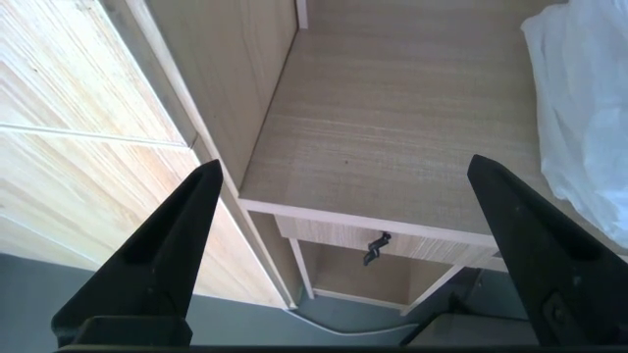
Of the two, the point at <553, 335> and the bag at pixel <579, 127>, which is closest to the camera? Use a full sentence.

Looking at the point at <553, 335> and the bag at pixel <579, 127>, what sits nearer the lens is the point at <553, 335>.

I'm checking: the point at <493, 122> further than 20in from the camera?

no

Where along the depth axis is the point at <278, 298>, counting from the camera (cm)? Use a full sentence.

Seen from the camera, the point at <278, 298> lies at a depth of 79.9cm.

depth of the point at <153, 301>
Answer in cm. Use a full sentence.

The point at <153, 301> lies at roughly 7.8cm from the camera.

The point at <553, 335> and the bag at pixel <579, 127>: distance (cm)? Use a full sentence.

The Euclidean distance from the point at <553, 335> to the bag at pixel <579, 127> measures 32.8cm.

